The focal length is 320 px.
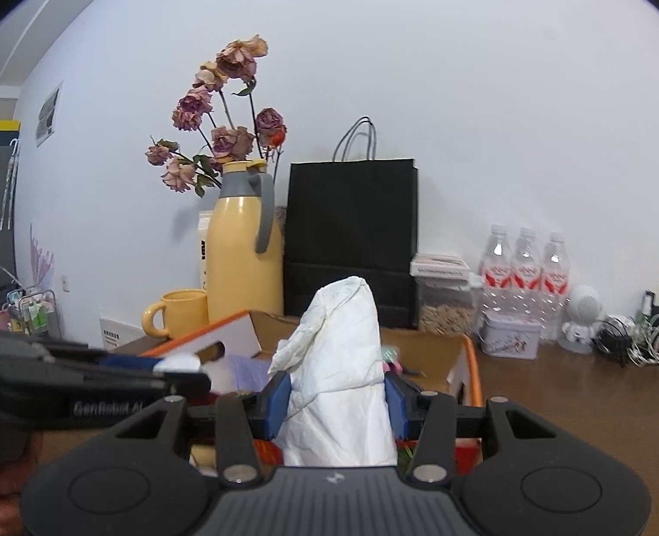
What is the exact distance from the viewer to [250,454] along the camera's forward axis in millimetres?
59

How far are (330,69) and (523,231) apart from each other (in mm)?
567

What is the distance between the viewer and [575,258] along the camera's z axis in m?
0.535

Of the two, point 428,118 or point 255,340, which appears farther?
point 428,118

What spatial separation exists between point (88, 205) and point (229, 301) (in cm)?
107.4

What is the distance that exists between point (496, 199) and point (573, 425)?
46.1cm

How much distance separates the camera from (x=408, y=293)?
56.0cm

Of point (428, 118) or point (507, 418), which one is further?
point (428, 118)

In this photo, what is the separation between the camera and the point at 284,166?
2.438 feet

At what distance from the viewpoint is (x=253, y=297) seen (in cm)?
52.4

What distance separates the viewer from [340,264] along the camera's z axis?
1.994 feet

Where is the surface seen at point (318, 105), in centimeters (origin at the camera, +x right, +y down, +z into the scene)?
(-2.7, -38.6, 69.6)

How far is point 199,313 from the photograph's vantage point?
55.3 centimetres

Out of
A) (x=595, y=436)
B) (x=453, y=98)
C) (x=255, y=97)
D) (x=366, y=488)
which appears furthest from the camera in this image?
(x=255, y=97)

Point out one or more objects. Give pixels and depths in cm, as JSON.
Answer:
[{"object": "yellow thermos jug", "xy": [241, 254], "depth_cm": 51.0}, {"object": "yellow mug", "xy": [180, 312], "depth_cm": 53.5}, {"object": "crumpled white tissue", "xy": [340, 379], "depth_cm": 12.8}, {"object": "black paper bag", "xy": [351, 232], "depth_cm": 59.6}]

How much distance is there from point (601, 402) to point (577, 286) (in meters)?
0.287

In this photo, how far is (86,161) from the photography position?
1066mm

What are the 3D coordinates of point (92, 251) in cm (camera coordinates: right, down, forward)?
(-100.0, -9.9, 109.2)
